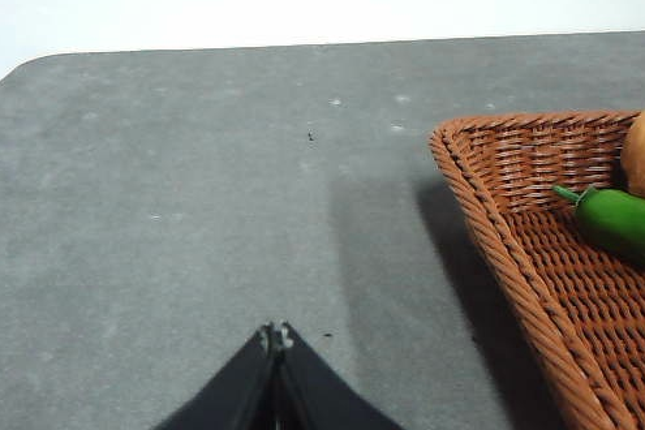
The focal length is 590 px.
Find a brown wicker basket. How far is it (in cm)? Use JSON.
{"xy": [602, 323], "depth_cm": 28.7}
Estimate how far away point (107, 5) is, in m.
0.700
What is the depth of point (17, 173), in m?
0.468
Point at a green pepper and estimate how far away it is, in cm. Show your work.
Position in the image: (618, 222)
Edge pixels: (610, 252), (636, 197)
Size in pixels = √((636 - 610)² + (252 - 197)²) = 61 px
Real size ≈ 3.3 cm
Distance = focal length × real size / size in pixels = 590 × 3.3 / 61 = 31.9 cm
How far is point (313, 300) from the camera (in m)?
0.329
